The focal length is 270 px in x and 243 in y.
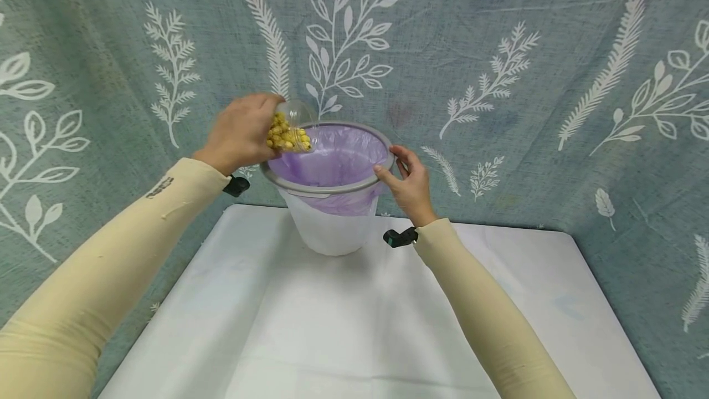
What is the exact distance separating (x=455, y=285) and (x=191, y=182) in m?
0.362

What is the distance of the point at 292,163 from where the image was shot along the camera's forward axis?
60.7 cm

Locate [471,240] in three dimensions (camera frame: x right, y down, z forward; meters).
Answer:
(0.292, 0.129, 0.749)

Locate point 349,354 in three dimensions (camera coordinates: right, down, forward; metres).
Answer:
(-0.037, 0.343, 0.530)

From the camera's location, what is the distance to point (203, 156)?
0.351 meters

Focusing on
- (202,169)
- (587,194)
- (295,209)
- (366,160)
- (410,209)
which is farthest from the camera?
(587,194)

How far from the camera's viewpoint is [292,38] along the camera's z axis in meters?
0.504

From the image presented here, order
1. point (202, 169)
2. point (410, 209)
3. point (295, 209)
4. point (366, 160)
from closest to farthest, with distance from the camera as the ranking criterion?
point (202, 169)
point (410, 209)
point (295, 209)
point (366, 160)

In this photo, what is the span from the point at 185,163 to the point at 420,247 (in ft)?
1.143

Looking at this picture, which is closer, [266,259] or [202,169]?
[202,169]

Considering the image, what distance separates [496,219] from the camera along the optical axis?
76.9 centimetres

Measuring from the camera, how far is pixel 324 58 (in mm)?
528

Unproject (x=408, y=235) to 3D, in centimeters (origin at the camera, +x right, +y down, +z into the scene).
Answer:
(6.8, 6.9, 45.0)

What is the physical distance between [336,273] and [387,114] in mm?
436

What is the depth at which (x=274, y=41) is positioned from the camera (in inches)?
19.72

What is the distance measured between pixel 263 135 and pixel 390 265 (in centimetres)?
45.9

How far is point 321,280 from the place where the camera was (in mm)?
644

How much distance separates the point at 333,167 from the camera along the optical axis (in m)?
0.624

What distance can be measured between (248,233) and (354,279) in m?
0.330

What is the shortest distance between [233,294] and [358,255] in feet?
1.005

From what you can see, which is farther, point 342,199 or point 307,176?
point 307,176

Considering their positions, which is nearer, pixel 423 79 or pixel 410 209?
pixel 410 209

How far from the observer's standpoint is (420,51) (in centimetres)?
50.9
